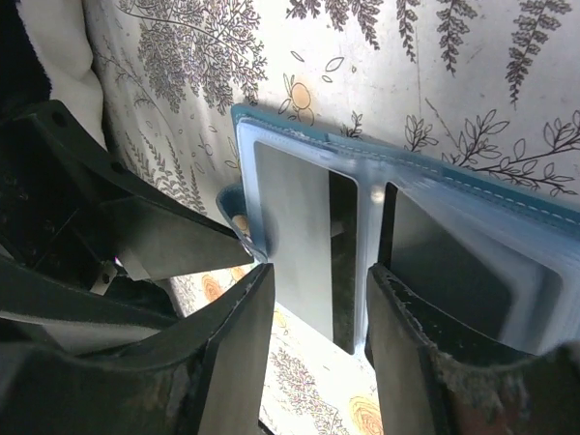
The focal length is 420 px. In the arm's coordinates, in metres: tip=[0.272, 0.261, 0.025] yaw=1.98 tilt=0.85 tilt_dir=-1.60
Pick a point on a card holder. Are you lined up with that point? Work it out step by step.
Card holder: pixel (549, 273)
Going straight down, the gripper lands at: (344, 255)
Gap right in the image ≈ 0.067 m
Gap up in the image ≈ 0.030 m, ignoring height (the point only appears below the landing spot because of the viewpoint)
Image right, in the arm's axes = (cos(yaw), sin(yaw)) = (cos(1.98), sin(1.98)) = (-0.398, 0.917)
Image up, in the arm's axes = (-sin(yaw), cos(yaw)) = (-0.917, -0.398)
Move = gap right × image right + gap up × image up = 0.067 × (-0.398, 0.917) + 0.030 × (-0.917, -0.398) = (-0.054, 0.049) m
Target = tip + move = (0.272, 0.261) + (-0.054, 0.049) = (0.218, 0.310) m
Length of the move = √((-0.054)² + 0.049²) = 0.073 m
Lined up (within 0.02 m)? 0.073 ≥ 0.02, so no
